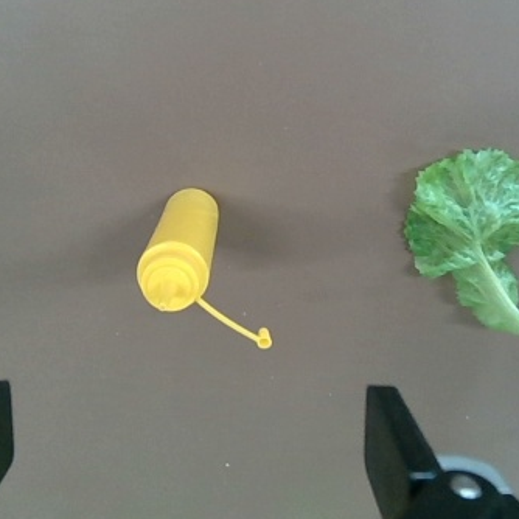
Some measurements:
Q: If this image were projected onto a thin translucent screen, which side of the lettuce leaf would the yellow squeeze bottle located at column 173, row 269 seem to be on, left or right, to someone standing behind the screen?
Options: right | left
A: right
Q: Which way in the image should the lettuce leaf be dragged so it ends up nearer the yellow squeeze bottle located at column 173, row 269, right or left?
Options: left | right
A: left
